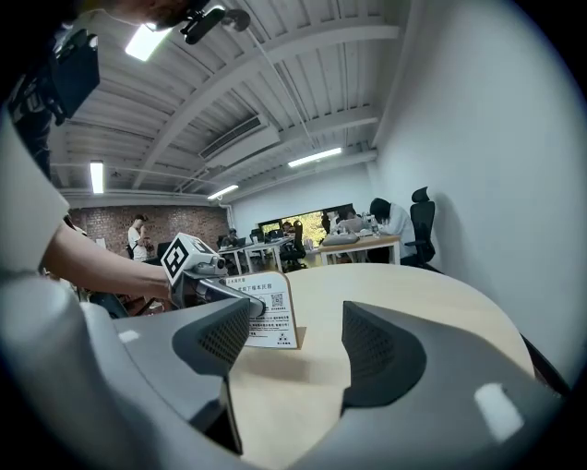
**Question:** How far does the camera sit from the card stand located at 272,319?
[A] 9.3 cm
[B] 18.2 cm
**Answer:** B

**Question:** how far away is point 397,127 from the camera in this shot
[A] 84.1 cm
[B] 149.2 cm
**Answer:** B

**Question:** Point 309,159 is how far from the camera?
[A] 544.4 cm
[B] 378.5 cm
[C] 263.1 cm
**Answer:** C

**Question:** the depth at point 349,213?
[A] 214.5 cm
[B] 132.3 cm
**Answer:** A

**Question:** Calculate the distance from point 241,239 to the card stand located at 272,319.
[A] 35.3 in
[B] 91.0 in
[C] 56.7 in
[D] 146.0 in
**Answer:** D

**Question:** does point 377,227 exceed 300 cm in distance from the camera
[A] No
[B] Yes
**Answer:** A

